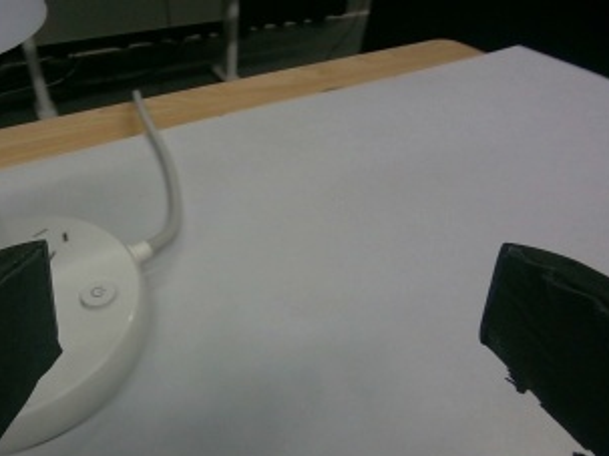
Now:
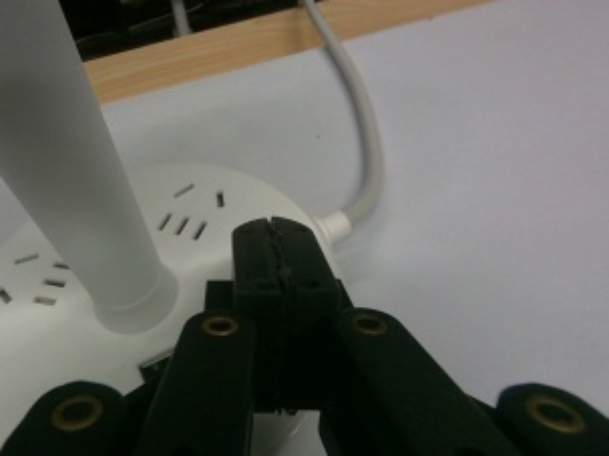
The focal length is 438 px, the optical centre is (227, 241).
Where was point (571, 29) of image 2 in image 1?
[303, 127]
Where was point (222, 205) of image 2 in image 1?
[66, 241]
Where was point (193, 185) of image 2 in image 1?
[47, 229]
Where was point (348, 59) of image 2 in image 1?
[162, 142]
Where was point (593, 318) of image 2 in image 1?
[291, 293]
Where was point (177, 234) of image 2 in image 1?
hidden
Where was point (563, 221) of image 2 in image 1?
[283, 242]
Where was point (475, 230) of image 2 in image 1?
[234, 250]
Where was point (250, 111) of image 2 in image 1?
[92, 179]
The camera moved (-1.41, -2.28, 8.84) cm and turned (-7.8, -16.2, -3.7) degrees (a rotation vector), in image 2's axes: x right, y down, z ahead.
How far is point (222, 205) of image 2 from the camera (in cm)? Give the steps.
Match in image 1: (66, 241)
Lens distortion: small
Corrected for the turn = (66, 241) rotated by (7.8, 16.2, 3.7) degrees = (198, 176)
Parallax in y = 176 - 205 = -29 px
Pixels from centre = 176 - 241 = -65 px
Depth = (focal length · move down - pixels from centre · move ahead) / parallax = (438 · (-2.28) - (-65) · 8.84) / (-29) = (-998.64 - (-574.6)) / (-29) = -424.04 / (-29) = 14.6 cm
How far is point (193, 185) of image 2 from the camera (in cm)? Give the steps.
Match in image 1: (47, 229)
Lens distortion: small
Corrected for the turn = (47, 229) rotated by (7.8, 16.2, 3.7) degrees = (181, 164)
Parallax in y = 164 - 185 = -21 px
Pixels from centre = 164 - 241 = -77 px
Depth = (focal length · move down - pixels from centre · move ahead) / parallax = (438 · (-2.28) - (-77) · 8.84) / (-21) = (-998.64 - (-680.68)) / (-21) = -317.96 / (-21) = 15.1 cm
